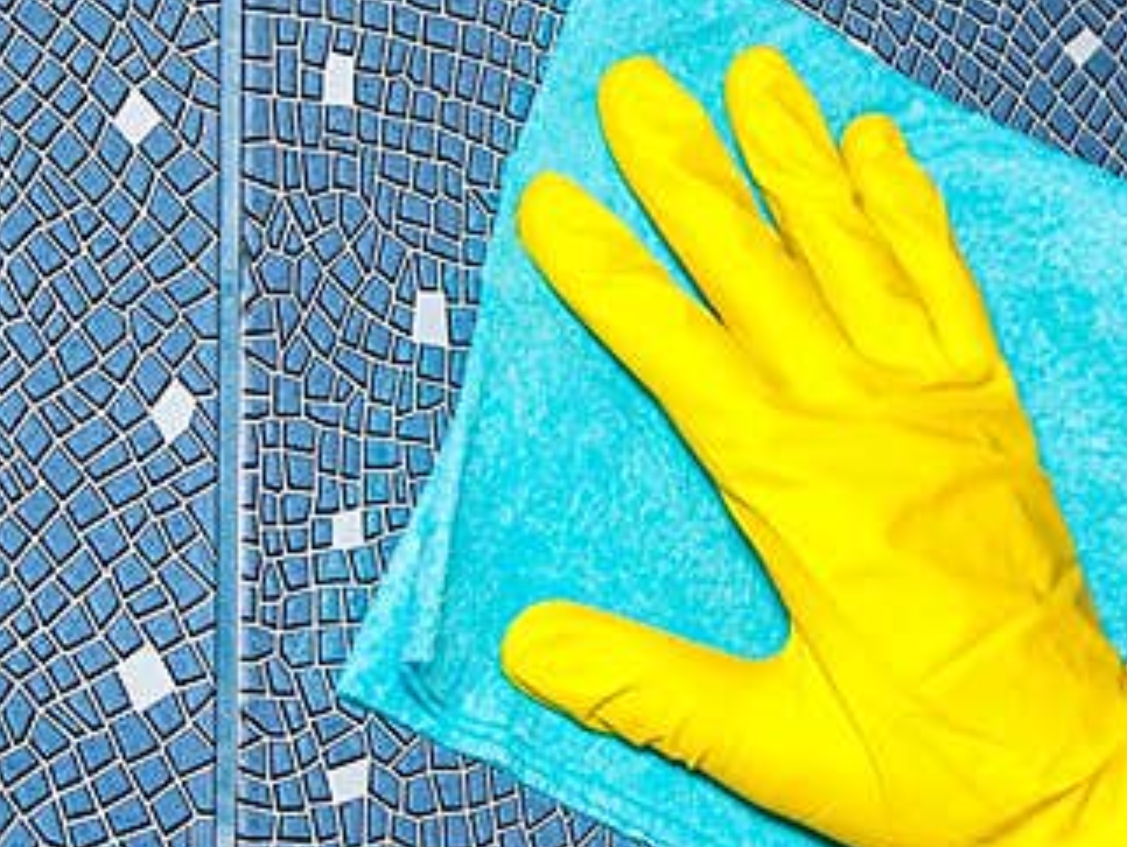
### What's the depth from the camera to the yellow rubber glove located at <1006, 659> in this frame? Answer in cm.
97.2 centimeters

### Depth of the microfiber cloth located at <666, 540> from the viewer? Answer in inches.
40.1 inches

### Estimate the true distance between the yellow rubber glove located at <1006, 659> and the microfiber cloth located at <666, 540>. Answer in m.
0.091 meters

